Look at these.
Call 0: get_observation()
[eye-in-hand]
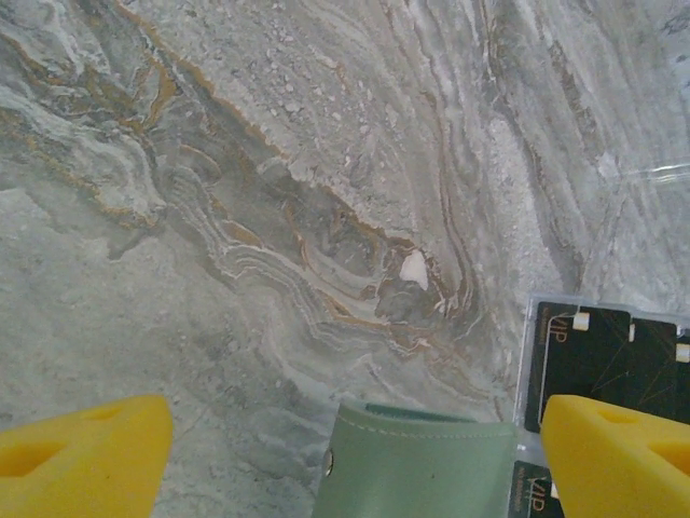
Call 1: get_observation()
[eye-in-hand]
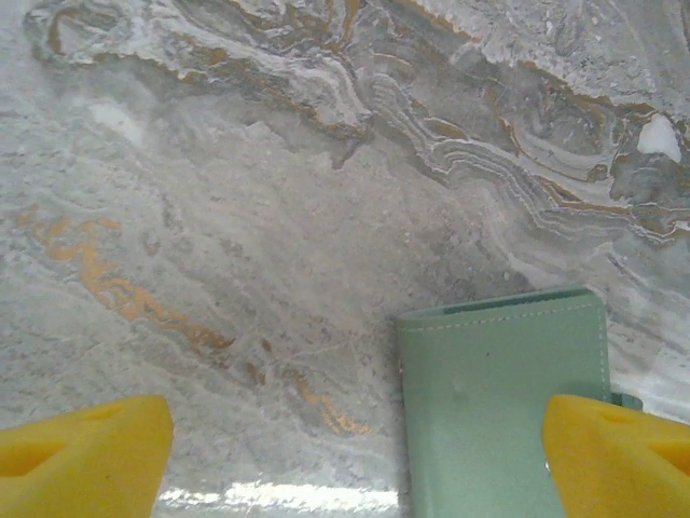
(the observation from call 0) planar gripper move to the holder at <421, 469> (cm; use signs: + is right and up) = [1.7, -2.7]
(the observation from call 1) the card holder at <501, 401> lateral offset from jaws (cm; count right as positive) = 4.6
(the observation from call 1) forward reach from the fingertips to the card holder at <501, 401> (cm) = 3.3
